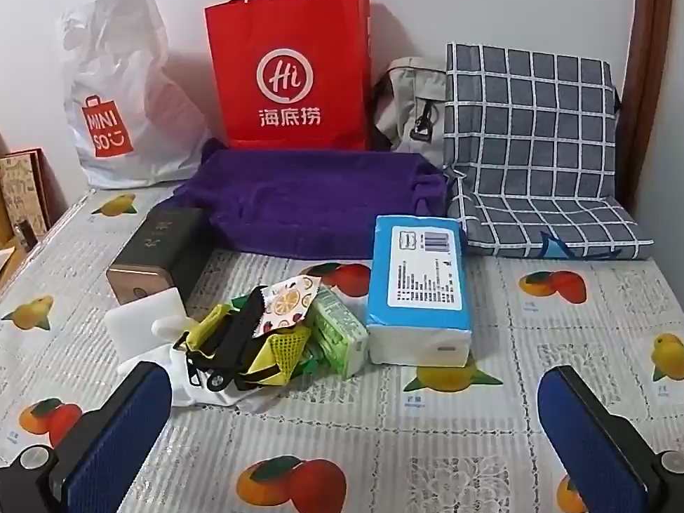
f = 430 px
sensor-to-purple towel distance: 23.4 inches
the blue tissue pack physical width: 3.4 inches
